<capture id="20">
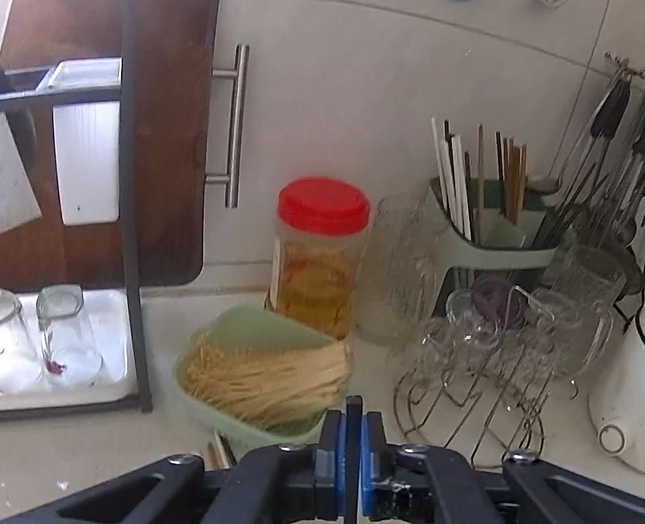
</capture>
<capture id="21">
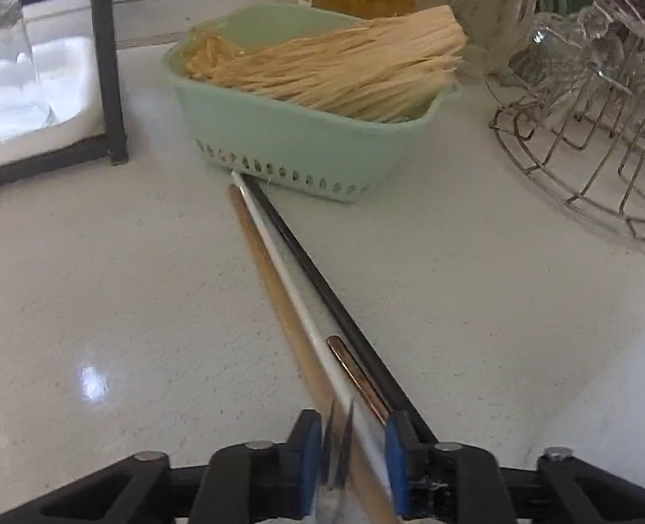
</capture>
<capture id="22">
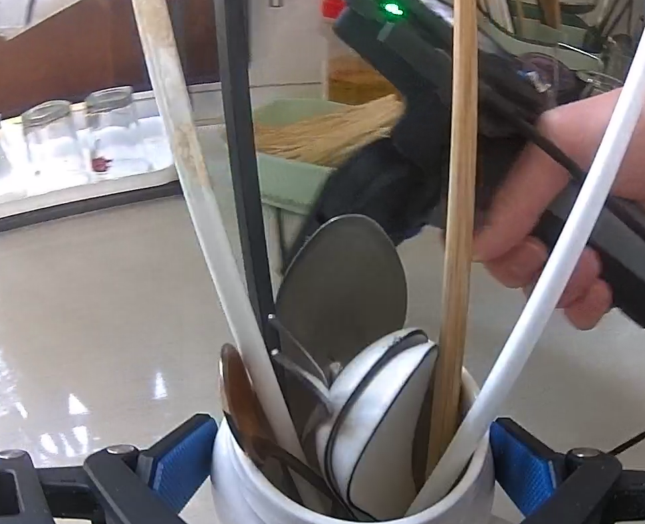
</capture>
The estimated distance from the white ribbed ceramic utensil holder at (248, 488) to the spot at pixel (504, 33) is 0.516 meters.
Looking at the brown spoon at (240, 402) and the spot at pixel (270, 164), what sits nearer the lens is the brown spoon at (240, 402).
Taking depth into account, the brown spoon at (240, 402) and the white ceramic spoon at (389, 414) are 0.034 meters apart.
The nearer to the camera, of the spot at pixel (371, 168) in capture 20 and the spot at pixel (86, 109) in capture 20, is the spot at pixel (86, 109) in capture 20.
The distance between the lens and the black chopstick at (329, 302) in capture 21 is 0.212 meters.
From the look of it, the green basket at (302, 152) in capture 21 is 0.226 meters from the camera.
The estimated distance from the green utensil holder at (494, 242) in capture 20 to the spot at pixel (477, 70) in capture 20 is 0.204 meters.
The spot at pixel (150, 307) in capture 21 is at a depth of 0.203 meters.
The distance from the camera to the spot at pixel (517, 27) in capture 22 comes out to 0.514 meters.
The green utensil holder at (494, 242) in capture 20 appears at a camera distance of 0.564 meters.
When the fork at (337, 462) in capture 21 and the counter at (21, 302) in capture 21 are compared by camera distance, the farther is the counter.
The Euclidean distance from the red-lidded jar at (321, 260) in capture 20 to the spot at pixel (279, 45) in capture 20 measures 0.216 meters.
